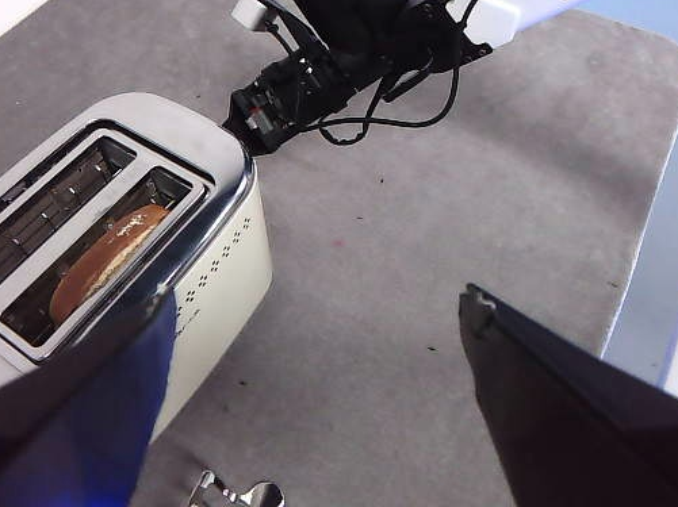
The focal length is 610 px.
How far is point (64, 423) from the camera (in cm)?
8.4
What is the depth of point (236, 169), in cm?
43.5
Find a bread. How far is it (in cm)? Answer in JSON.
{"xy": [111, 250], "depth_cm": 40.1}
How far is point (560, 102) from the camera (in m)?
0.707
